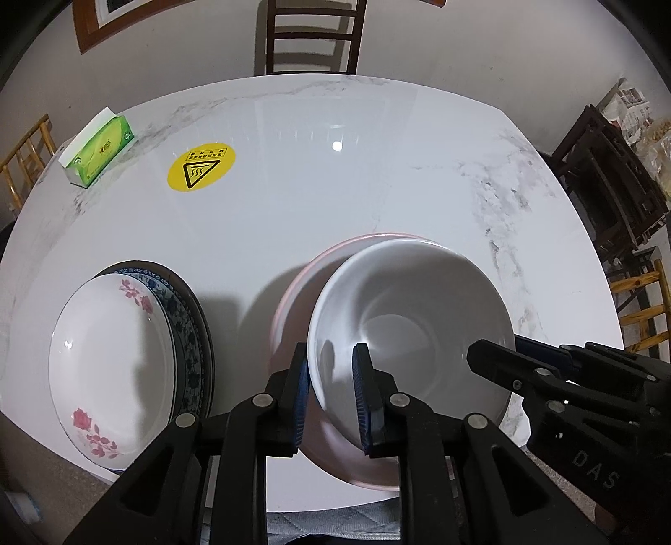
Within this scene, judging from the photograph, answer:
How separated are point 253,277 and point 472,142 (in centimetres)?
43.6

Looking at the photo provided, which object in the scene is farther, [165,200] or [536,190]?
[536,190]

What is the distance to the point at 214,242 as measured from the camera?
237mm

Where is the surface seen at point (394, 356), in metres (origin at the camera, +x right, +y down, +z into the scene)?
(0.039, 0.047, 0.160)

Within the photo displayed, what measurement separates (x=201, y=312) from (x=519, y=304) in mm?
325

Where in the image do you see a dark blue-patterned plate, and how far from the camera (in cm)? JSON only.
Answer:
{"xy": [188, 335], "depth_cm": 18.0}

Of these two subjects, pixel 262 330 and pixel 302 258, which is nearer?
pixel 262 330

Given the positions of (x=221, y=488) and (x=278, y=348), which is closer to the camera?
(x=221, y=488)

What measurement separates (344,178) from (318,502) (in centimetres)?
33.0

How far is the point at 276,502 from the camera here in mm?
150

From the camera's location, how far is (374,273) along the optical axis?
5.50 inches

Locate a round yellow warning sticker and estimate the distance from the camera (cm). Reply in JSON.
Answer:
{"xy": [201, 166], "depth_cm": 28.1}

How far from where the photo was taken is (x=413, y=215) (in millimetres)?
274

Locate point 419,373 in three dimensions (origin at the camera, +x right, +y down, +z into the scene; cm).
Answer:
(5.7, 5.9, 15.9)

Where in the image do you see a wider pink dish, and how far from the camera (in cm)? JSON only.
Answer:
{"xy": [293, 302], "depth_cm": 13.3}

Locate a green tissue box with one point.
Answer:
(100,146)

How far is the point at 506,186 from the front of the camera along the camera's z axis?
32.7 cm

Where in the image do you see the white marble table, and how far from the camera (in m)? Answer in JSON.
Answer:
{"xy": [377, 176], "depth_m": 0.293}

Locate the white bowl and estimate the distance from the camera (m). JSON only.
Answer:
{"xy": [419, 318], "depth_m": 0.162}

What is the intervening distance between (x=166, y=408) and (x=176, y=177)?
0.914 feet

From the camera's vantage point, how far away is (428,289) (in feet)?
0.500

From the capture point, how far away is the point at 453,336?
153 millimetres

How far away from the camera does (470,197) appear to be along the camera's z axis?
301mm
